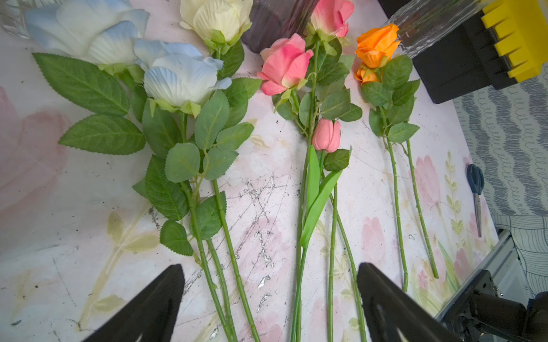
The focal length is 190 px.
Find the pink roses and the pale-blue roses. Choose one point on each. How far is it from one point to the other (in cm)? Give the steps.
Pink roses: pixel (284, 63), depth ≈ 23.4 cm
Pale-blue roses: pixel (180, 77), depth ≈ 15.8 cm
Gap across the image ≈ 10.3 cm
Depth gap = 23.4 - 15.8 = 7.6 cm
Distance = √(gap across the image² + depth gap²) = √(10.3² + 7.6²) = 12.8 cm
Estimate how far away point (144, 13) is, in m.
0.176
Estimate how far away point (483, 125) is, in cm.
55.0
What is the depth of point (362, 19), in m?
0.414
